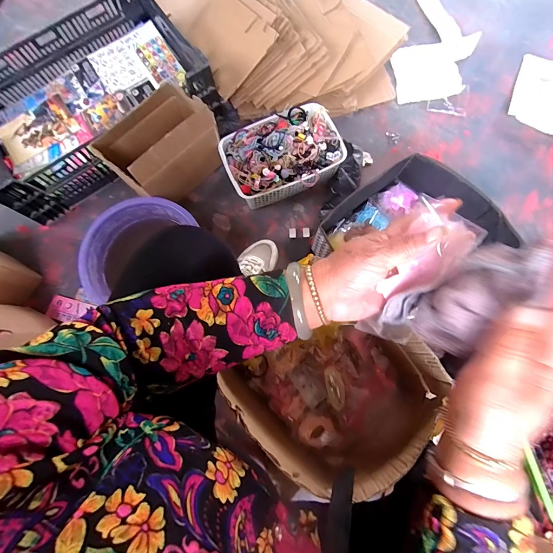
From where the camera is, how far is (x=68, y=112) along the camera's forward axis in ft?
2.90

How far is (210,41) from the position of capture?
0.89 meters

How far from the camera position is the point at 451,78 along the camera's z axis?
94.3 cm

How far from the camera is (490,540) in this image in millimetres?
211

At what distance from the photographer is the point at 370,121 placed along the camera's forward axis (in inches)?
36.08

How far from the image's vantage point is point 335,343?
27.22 inches

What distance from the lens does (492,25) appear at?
101.7 cm

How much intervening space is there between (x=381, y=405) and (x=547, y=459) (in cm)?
33.1

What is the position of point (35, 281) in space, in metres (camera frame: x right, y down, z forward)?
(-0.630, 0.013, 0.820)

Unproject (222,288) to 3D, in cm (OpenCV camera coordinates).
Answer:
(-5.0, 1.1, 29.3)

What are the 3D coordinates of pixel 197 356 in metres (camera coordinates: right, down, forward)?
(-0.072, 0.073, 0.284)

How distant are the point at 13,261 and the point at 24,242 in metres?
0.06

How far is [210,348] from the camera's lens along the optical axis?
0.28 m

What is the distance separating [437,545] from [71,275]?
0.91 metres

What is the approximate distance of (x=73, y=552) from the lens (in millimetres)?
157

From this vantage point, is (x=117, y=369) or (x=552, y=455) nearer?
(x=117, y=369)

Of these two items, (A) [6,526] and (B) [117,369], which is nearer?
(A) [6,526]

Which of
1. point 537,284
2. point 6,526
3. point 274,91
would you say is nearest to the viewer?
point 6,526

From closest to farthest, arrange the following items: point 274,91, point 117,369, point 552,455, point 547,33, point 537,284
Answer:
point 537,284
point 117,369
point 552,455
point 274,91
point 547,33

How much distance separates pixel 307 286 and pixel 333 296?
0.081 feet

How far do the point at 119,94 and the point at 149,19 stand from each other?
0.867 feet

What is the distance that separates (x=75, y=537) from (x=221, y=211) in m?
0.78

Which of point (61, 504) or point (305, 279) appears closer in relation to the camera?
point (61, 504)
